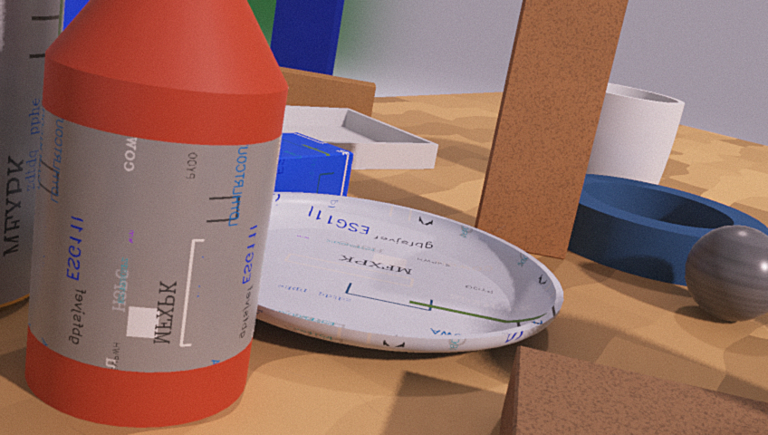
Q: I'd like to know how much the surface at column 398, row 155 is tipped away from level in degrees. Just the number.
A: 90
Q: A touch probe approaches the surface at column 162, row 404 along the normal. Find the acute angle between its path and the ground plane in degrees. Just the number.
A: 0
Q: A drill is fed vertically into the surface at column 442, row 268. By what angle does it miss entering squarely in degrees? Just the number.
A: 0
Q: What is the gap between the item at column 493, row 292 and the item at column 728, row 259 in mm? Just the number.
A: 64
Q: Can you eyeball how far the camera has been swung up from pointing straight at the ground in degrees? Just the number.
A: 74
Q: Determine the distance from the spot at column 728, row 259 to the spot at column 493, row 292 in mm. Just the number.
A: 96
